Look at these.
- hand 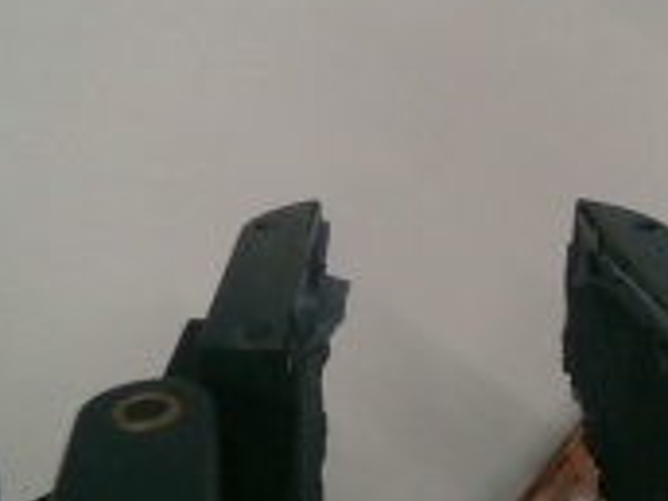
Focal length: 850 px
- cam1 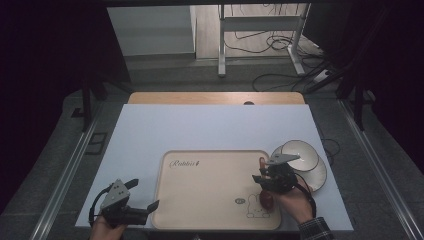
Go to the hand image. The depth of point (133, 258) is 16 cm.
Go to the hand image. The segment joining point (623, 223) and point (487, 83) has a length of 8 cm.
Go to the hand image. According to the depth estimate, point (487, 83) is 17 cm from the camera.
